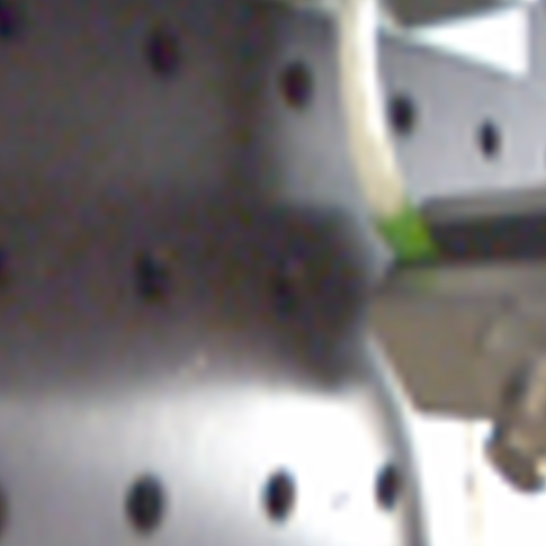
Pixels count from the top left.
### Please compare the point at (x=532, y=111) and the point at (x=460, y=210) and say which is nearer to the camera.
The point at (x=460, y=210).

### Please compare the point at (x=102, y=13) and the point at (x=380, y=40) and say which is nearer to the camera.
The point at (x=102, y=13).

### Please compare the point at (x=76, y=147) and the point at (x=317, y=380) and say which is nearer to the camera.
The point at (x=76, y=147).

